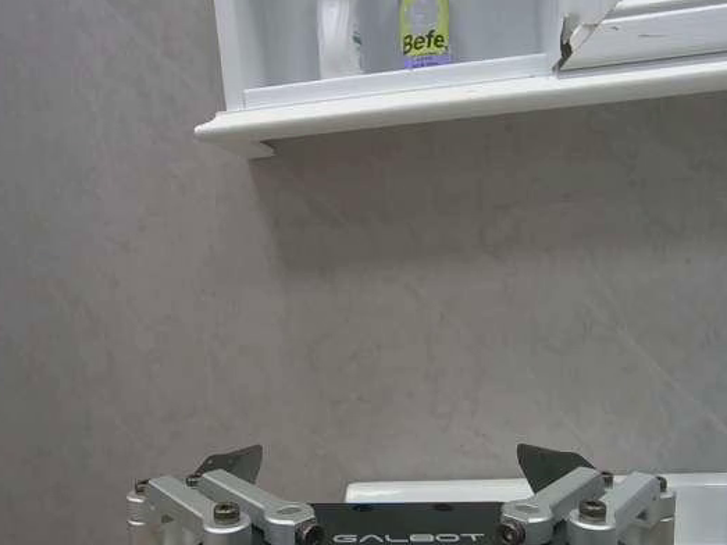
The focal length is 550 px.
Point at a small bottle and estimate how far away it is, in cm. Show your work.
Position in the image: (421, 24)
Endpoints: (399, 29), (447, 26)
Apparent span = √((447 − 399)² + (29 − 26)²) = 48 px
Real span ≈ 4.2 cm
Distance = focal length × real span / apparent span = 550 × 4.2 / 48 = 48.1 cm
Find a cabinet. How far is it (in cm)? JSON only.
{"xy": [374, 109], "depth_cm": 43.9}
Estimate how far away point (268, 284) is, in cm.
59.5
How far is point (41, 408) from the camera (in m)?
0.660
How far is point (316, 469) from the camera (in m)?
0.627
